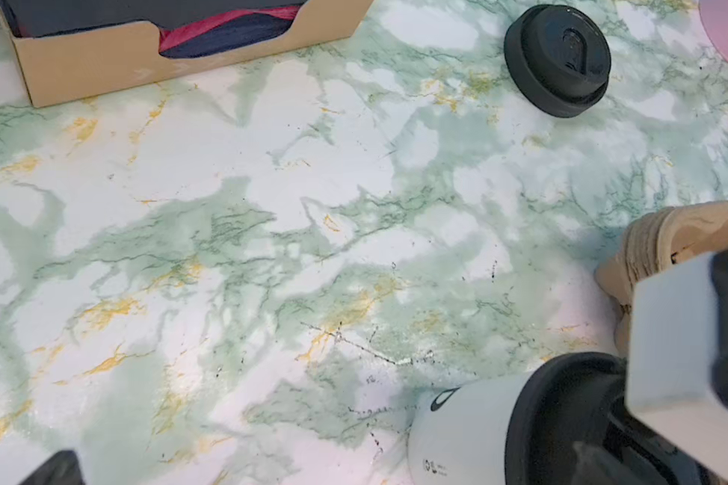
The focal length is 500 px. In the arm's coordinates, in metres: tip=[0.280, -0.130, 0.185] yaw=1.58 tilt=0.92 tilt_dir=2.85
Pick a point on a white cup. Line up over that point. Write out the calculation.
White cup: at (456, 469)
Spot straight below the gripper: (189, 441)
Gap right in the picture ~ 0.113 m
Gap up in the picture ~ -0.011 m
Picture right, in the arm's axes = (cos(yaw), sin(yaw)) = (cos(1.58), sin(1.58)) = (-0.009, 1.000)
Picture up, in the arm's axes = (-sin(yaw), cos(yaw)) = (-1.000, -0.009)
Move = gap right * picture right + gap up * picture up = 0.113 * (-0.009, 1.000) + (-0.011) * (-1.000, -0.009) = (0.010, 0.113) m
New position = tip + move = (0.280, -0.130) + (0.010, 0.113) = (0.290, -0.017) m
Distance to move = sqrt(0.010**2 + 0.113**2) = 0.113 m
Lined up before the move (within 0.02 m)? 0.113 >= 0.02, so no
